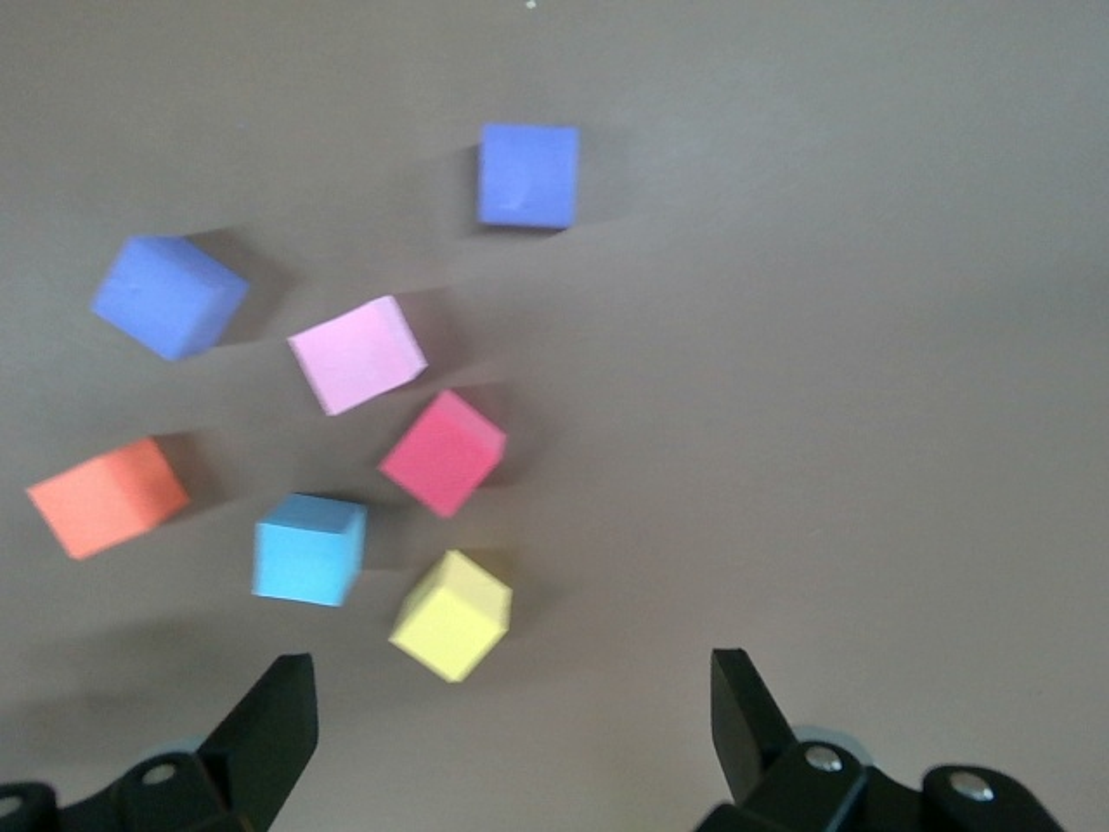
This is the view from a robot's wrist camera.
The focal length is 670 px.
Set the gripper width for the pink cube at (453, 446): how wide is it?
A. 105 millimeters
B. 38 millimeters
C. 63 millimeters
C
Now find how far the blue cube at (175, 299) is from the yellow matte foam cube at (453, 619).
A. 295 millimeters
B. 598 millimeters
A
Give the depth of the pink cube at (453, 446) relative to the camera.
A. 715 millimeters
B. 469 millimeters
B
